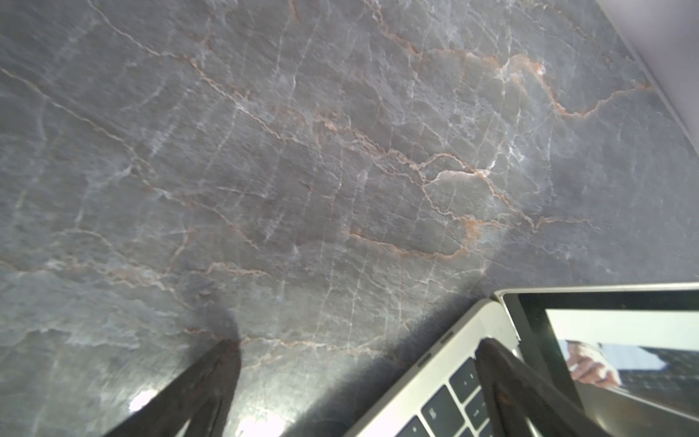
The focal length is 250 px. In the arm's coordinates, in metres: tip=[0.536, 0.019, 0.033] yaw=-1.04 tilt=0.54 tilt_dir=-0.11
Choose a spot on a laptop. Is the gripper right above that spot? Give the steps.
Laptop: pixel (610, 342)
Going straight down, the gripper lands at: (340, 333)
Gap right in the image ≈ 0.099 m
Gap up in the image ≈ 0.001 m
Image right, in the arm's axes = (cos(yaw), sin(yaw)) = (cos(-1.04), sin(-1.04)) = (0.506, -0.862)
Image up, in the arm's axes = (-sin(yaw), cos(yaw)) = (0.862, 0.506)
Move = gap right * image right + gap up * image up = 0.099 * (0.506, -0.862) + 0.001 * (0.862, 0.506) = (0.051, -0.085) m
New position = tip + move = (0.536, 0.019) + (0.051, -0.085) = (0.587, -0.066) m
Distance to move = sqrt(0.051^2 + (-0.085)^2) = 0.099 m
Lined up (within 0.02 m)? 0.099 >= 0.02, so no
